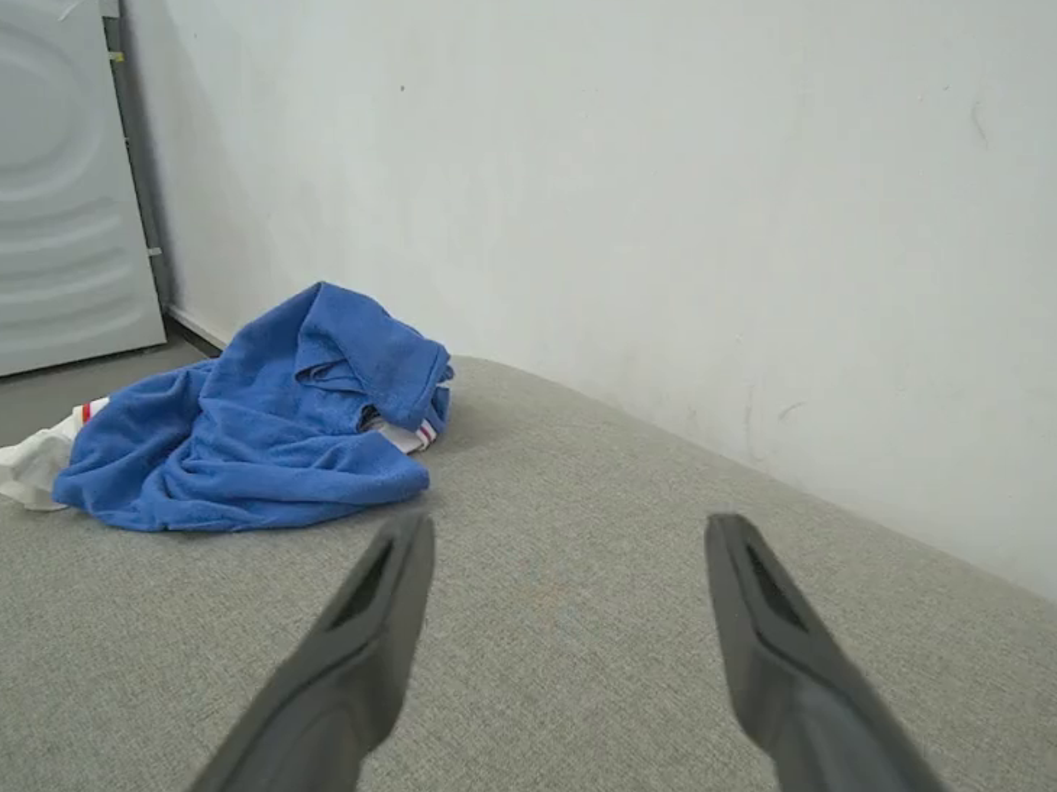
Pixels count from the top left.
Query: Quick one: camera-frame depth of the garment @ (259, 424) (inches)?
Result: roughly 16.4 in
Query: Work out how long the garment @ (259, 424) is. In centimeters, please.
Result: roughly 22.3 cm
